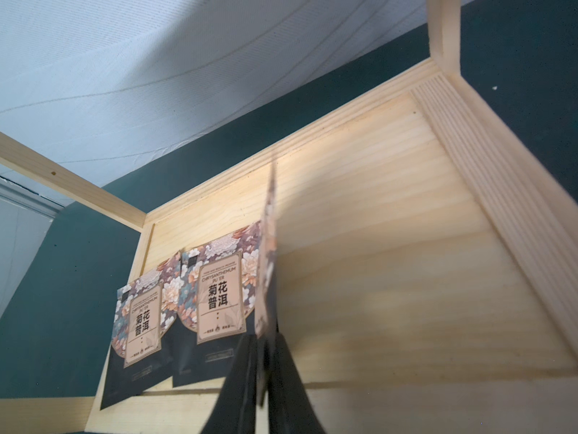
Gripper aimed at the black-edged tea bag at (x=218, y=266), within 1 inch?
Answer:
No
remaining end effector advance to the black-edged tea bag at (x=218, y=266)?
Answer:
Looking down the gripper's axis, the fingertips are behind the black-edged tea bag at (x=218, y=266) by 3.3 inches.
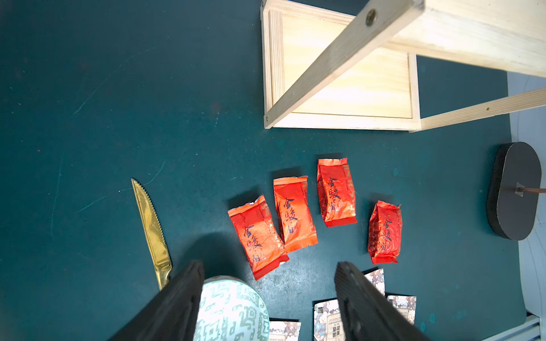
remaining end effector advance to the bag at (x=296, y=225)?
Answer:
Looking down the gripper's axis, the fingertips are behind the bag at (x=296, y=225) by 5.9 inches.
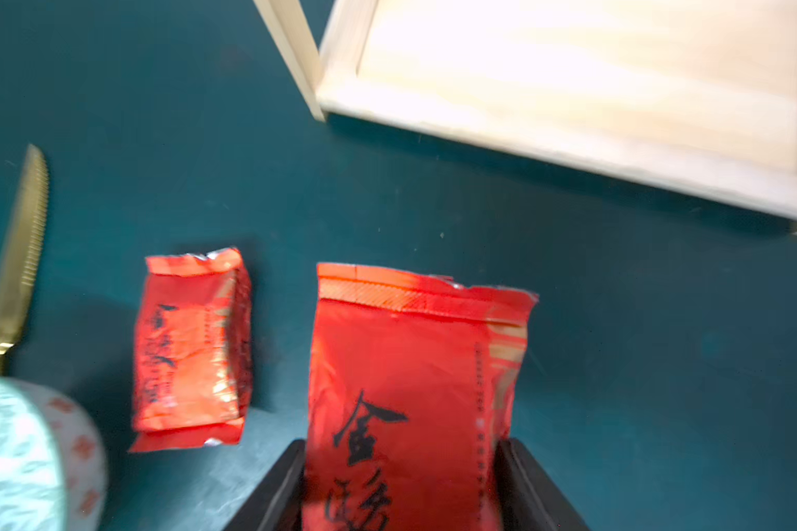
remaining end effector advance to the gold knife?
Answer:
Looking down the gripper's axis, the fingertips are behind the gold knife by 5.8 inches.
